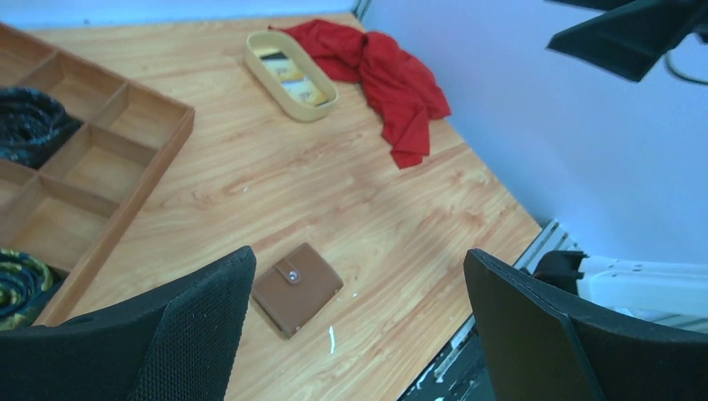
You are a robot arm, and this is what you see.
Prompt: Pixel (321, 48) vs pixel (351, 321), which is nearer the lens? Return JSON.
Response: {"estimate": "pixel (351, 321)"}

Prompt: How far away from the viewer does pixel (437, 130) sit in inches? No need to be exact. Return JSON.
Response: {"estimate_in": 32}

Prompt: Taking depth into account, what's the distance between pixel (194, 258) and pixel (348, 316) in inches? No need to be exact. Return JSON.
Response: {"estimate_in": 8}

